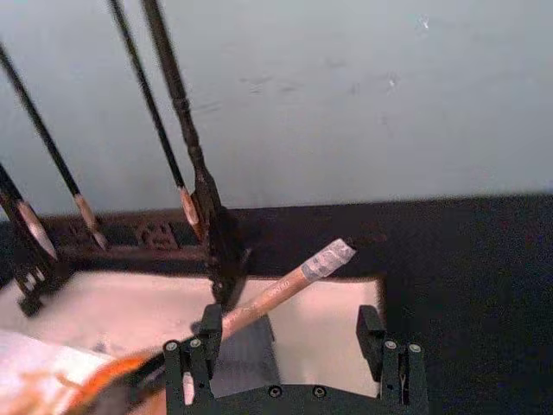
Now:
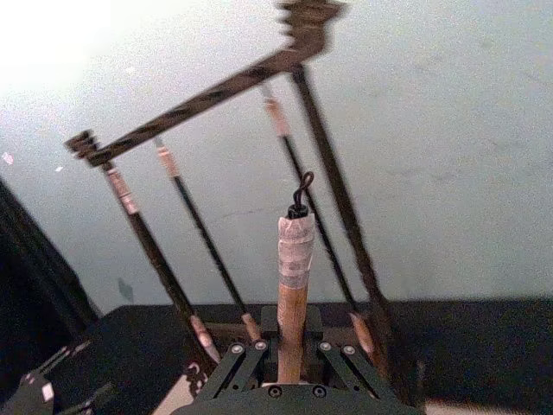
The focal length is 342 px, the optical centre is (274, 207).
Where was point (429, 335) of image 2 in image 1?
[263, 231]
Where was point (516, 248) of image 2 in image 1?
[337, 159]
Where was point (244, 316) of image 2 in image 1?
[77, 199]
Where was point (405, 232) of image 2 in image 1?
[253, 141]
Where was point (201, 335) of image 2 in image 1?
[31, 224]
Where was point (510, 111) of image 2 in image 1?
[340, 30]
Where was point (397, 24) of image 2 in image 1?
out of view
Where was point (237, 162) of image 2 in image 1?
[87, 52]
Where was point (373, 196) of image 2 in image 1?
[226, 103]
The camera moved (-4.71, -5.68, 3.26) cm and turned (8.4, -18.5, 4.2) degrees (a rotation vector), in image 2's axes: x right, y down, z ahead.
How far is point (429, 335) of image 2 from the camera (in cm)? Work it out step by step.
In image 1: (263, 231)
Lens distortion: small
Without the rotation = (263, 231) rotated by (-8.4, 18.5, -4.2) degrees = (381, 281)
Disparity in y = 281 − 335 = -54 px
Pixels from centre = 281 − 207 = 74 px
Depth = (focal length × move down − pixels from centre × move ahead) ÷ disparity = (342 × (-5.68) − 74 × 3.26) ÷ (-54) = (-1942.56 − 241.24) ÷ (-54) = -2183.8 ÷ (-54) = 40.4 cm
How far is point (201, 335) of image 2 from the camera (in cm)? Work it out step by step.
In image 1: (31, 224)
Lens distortion: small
Without the rotation = (31, 224) rotated by (-8.4, 18.5, -4.2) degrees = (170, 281)
Disparity in y = 281 − 335 = -54 px
Pixels from centre = 281 − 207 = 74 px
Depth = (focal length × move down − pixels from centre × move ahead) ÷ disparity = (342 × (-5.68) − 74 × 3.26) ÷ (-54) = (-1942.56 − 241.24) ÷ (-54) = -2183.8 ÷ (-54) = 40.4 cm
